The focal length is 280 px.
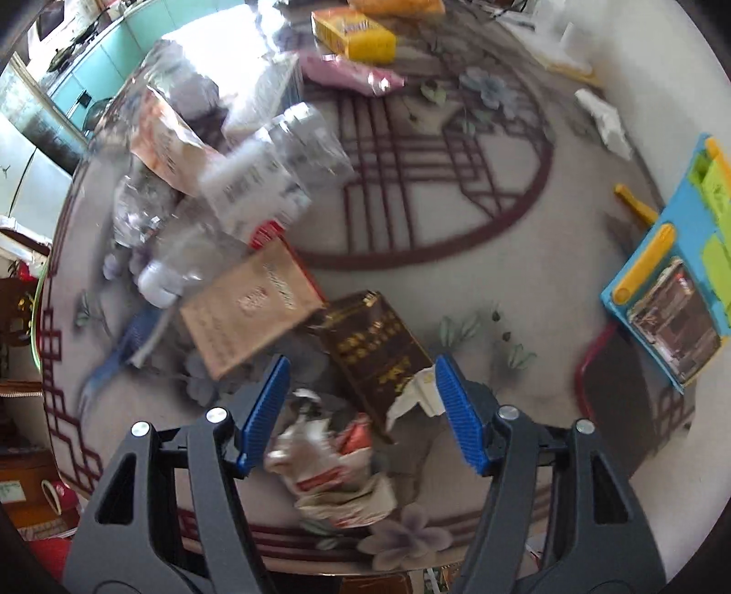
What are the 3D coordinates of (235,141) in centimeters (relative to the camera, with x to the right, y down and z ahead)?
(-9.0, -10.1, 16.4)

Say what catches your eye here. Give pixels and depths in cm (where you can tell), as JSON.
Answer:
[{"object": "pink bag", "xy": [352, 73], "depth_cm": 19.8}, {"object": "crumpled wrapper", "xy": [329, 462], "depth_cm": 10.0}, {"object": "dark brown box", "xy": [375, 343], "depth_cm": 14.9}, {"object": "yellow box", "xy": [357, 34]}, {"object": "tan box", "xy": [246, 306], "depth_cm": 16.0}]

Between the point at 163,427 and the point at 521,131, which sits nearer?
the point at 163,427

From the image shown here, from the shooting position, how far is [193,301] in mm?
161

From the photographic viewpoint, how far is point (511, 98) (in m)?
0.238

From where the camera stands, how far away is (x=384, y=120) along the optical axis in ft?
0.729

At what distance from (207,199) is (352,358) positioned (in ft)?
0.411

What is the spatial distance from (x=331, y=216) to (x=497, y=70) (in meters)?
0.307

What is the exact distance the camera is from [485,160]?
0.212 m

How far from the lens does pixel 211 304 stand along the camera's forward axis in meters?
0.161

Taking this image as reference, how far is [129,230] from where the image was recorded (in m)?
0.168

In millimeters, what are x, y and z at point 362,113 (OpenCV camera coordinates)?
(-2, -159, 224)

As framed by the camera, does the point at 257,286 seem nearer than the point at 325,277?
Yes

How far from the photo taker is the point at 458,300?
0.184 metres

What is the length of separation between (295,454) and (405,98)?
0.297 metres

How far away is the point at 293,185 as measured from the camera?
14.7 cm

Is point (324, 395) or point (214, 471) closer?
point (214, 471)

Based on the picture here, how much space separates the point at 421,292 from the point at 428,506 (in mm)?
156
